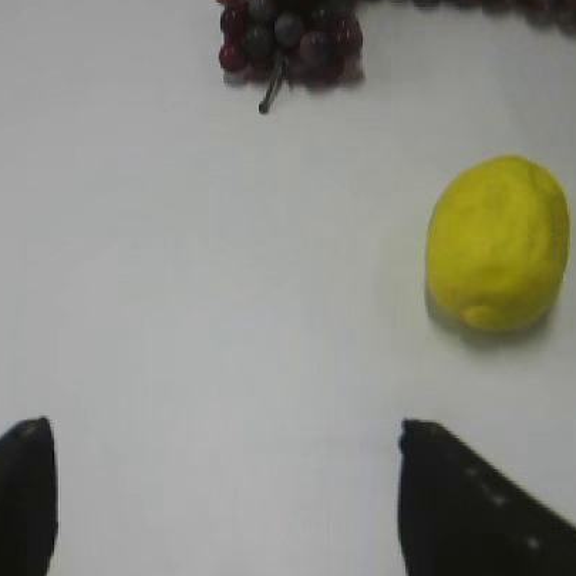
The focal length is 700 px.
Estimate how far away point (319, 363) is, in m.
0.342
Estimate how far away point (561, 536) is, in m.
0.081
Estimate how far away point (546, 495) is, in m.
0.302
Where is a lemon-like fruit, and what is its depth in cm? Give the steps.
Location: (498, 235)
Edge pixels: (493, 330), (502, 157)
Size in pixels = sqrt((502 - 493)^2 + (330 - 157)^2) = 173 px
True size: about 8.0 cm
Depth = focal length * true size / size in pixels = 700 * 8.0 / 173 = 32.4 cm
